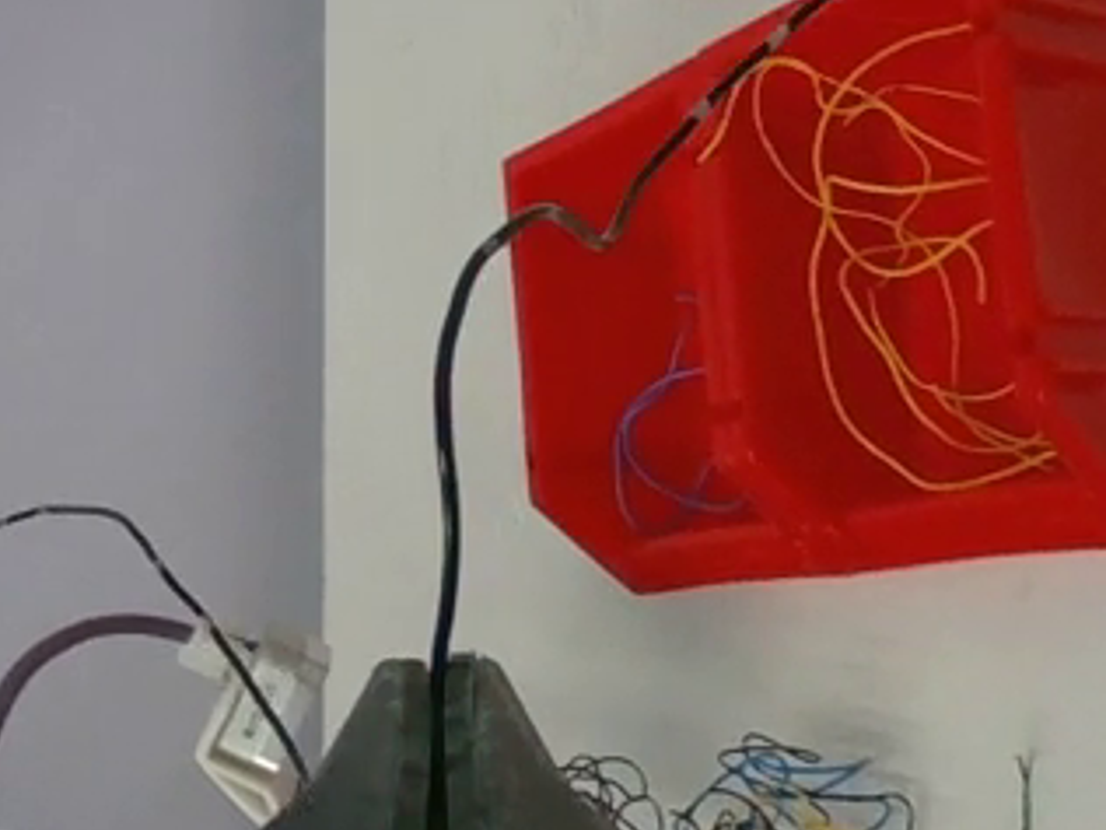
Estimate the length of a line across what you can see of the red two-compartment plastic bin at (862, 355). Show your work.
True size ≈ 17.9 cm
Edges: (825, 7), (876, 565)
Size in pixels = √((876 - 825)² + (565 - 7)²) = 560 px
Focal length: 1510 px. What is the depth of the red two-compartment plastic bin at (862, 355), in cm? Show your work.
Distance from the camera = focal length · true size / size in pixels = 1510 · 17.9 / 560 = 48.3 cm
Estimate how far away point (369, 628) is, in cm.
88.3
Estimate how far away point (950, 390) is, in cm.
49.9
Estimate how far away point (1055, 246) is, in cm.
40.6
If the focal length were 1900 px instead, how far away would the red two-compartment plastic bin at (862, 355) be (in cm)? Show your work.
Distance from the camera = focal length · true size / size in pixels = 1900 · 17.9 / 560 = 60.7 cm
